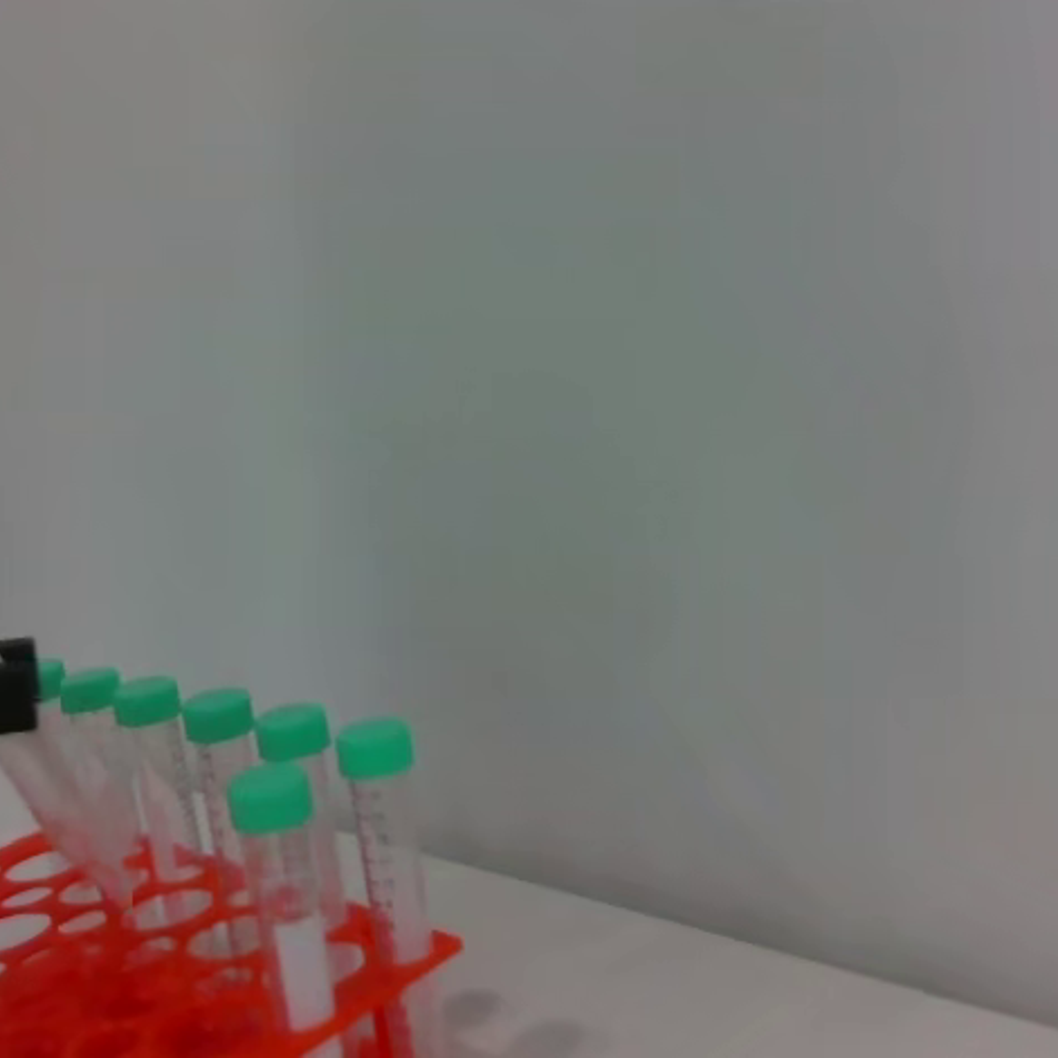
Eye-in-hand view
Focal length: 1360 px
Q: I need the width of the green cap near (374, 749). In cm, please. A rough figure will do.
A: ~2 cm.
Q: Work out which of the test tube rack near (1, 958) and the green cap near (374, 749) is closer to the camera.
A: The green cap.
